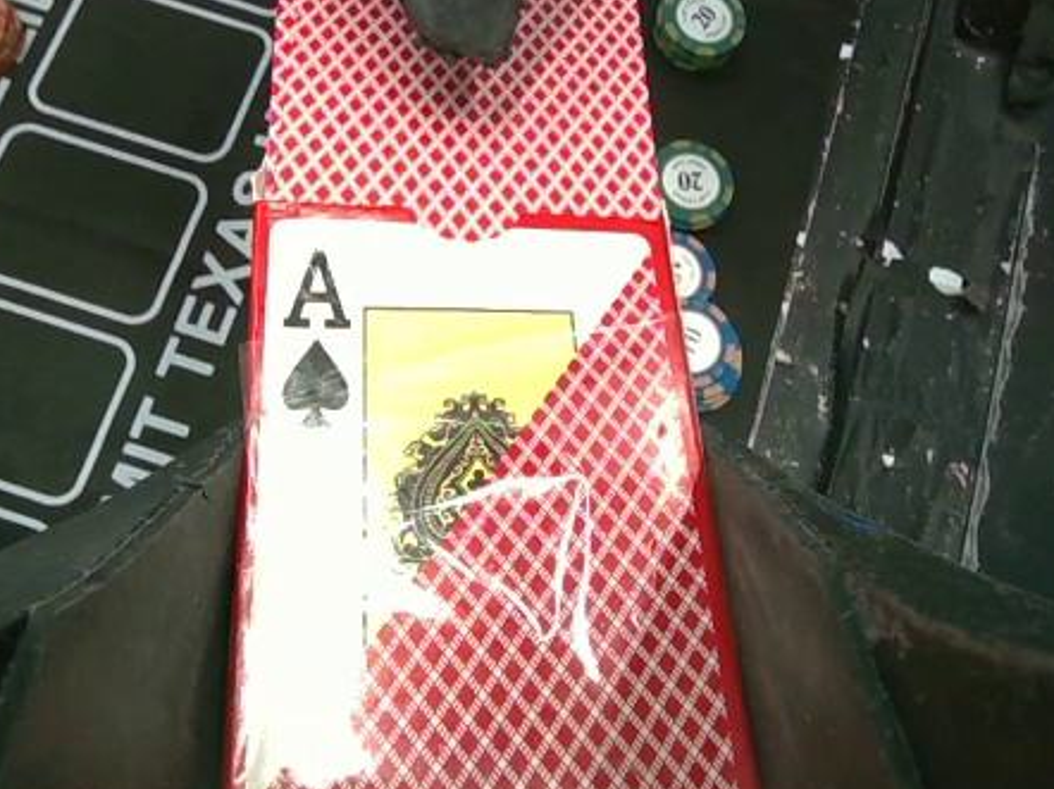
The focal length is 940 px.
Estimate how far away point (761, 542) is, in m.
0.110
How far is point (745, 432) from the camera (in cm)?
40.0
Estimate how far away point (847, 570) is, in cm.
8.8
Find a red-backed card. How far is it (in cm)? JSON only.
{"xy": [482, 656], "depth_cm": 11.8}
